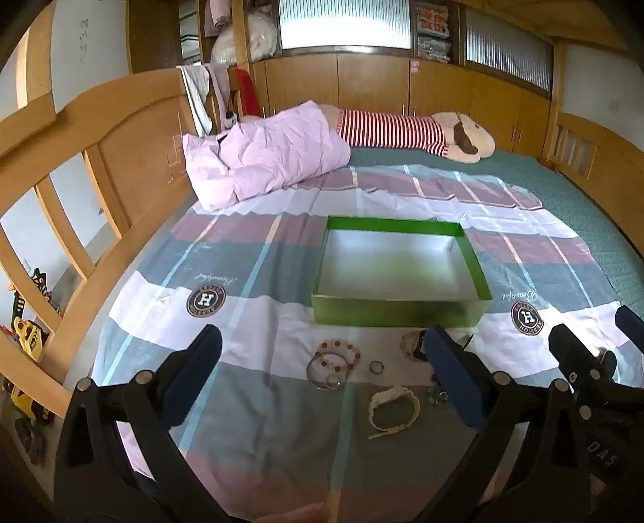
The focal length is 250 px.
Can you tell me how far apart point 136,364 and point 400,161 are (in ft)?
3.41

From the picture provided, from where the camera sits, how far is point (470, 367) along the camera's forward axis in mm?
70

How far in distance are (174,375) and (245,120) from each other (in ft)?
3.71

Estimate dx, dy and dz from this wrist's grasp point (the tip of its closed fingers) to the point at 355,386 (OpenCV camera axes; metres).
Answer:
(0.045, 0.143, 0.170)

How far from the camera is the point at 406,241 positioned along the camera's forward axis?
19.39 inches

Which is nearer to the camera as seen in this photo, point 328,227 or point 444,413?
point 444,413

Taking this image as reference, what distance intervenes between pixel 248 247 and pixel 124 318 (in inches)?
12.65

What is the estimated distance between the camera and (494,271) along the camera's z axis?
16.79 inches

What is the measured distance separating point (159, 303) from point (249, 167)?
1.505ft

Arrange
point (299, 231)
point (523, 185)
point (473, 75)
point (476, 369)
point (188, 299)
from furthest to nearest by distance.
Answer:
point (473, 75), point (523, 185), point (299, 231), point (188, 299), point (476, 369)

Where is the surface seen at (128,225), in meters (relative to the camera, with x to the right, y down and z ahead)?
(-0.466, -0.071, 0.459)

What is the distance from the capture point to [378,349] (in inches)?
13.41

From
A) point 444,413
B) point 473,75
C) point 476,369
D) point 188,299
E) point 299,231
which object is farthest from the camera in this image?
point 473,75

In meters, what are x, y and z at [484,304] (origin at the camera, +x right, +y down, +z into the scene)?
(0.240, 0.073, 0.306)

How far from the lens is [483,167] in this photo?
2.922ft

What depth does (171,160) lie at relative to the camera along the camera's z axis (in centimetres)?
60.3

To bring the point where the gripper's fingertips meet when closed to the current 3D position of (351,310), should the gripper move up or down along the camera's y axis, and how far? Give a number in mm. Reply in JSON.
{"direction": "down", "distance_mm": 44}

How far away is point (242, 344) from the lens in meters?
0.35

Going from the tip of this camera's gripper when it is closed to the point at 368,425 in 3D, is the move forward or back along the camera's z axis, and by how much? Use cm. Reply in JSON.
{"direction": "forward", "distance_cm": 12.5}

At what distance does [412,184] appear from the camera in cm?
73.5

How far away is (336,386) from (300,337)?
9.7 cm

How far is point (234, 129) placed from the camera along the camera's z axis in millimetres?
684

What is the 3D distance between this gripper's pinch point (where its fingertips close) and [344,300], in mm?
207

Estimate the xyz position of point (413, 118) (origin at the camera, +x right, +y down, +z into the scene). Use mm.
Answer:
(439, -661, 1009)

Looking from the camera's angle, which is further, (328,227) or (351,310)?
(328,227)

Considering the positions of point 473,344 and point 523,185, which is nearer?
point 473,344

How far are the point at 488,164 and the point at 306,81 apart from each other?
1009mm
